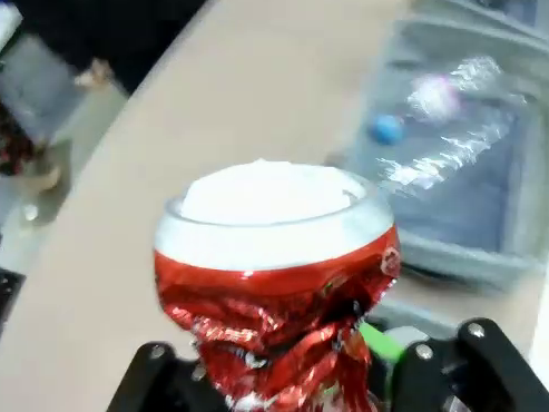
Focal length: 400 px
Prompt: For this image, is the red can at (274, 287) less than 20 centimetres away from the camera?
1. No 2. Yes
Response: 2.

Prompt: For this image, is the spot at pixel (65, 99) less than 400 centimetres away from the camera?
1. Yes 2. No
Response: 1.

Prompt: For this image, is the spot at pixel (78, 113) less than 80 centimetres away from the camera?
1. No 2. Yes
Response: 1.

